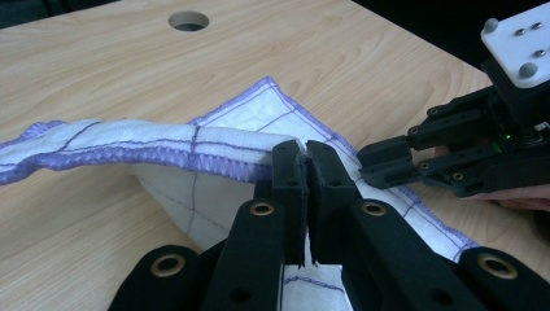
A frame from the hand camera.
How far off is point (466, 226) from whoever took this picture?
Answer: 225 mm
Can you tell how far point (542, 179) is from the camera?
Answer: 165 mm
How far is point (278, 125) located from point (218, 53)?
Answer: 124 mm
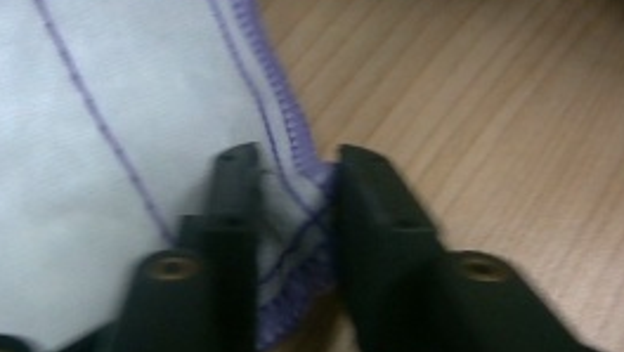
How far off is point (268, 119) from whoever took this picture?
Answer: 110 mm
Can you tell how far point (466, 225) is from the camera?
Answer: 116 mm
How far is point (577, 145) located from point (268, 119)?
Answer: 72 mm
